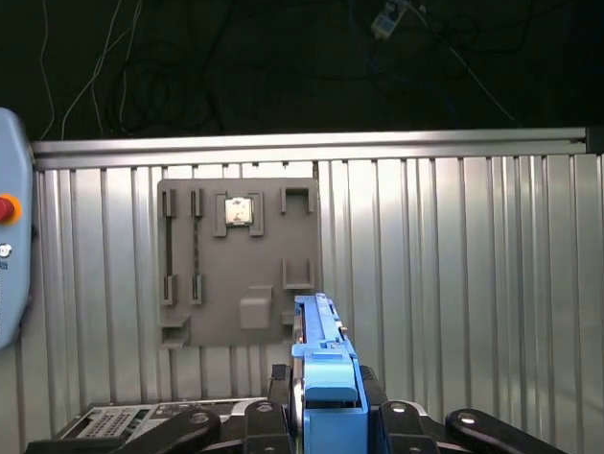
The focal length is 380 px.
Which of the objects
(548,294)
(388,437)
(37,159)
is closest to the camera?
(388,437)

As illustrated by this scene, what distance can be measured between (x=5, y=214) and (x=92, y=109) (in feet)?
3.373

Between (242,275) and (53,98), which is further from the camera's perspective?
(53,98)

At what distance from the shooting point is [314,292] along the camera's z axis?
0.488m

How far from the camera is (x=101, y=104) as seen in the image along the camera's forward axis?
1.309m

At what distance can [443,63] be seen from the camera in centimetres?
136.5

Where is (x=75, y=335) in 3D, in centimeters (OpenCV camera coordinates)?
(-29.6, 14.1, 48.8)

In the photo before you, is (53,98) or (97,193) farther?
(53,98)

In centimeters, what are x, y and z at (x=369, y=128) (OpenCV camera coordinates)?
(24.0, -35.0, 135.1)

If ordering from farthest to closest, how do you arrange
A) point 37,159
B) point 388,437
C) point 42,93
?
1. point 42,93
2. point 37,159
3. point 388,437

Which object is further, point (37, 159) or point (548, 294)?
point (548, 294)

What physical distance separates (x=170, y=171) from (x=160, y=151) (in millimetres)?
32

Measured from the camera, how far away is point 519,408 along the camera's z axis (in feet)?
1.689

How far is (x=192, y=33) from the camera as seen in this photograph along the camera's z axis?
4.313ft

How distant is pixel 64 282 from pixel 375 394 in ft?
1.608

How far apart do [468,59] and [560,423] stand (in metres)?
1.248

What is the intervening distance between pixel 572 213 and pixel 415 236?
8.94 inches

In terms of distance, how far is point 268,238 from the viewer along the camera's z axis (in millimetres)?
491

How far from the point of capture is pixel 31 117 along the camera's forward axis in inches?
51.27

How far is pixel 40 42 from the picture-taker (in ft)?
4.293

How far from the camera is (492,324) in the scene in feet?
1.688

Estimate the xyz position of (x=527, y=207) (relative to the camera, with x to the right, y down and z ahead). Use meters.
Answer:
(0.312, -0.026, 0.520)

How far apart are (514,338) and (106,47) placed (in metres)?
1.476
